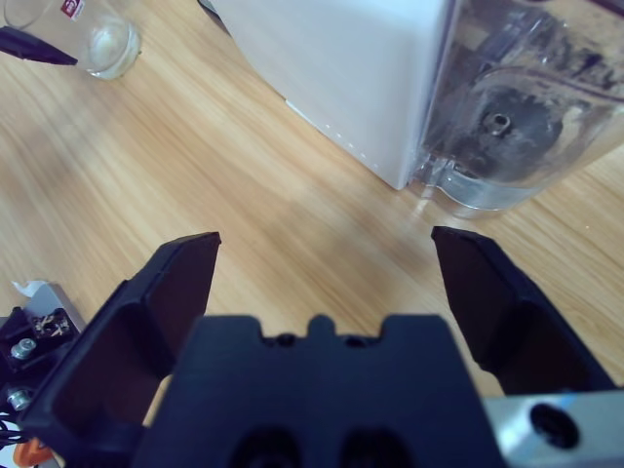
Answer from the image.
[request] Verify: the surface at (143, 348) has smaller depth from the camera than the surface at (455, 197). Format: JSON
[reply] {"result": true}
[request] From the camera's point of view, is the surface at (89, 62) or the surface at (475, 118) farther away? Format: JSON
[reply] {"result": "surface at (89, 62)"}
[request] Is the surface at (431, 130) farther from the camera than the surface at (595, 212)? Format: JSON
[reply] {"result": false}
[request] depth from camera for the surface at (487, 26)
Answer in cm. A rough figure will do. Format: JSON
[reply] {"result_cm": 7}
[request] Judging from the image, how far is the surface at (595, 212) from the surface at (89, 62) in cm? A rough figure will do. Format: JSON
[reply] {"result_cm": 45}
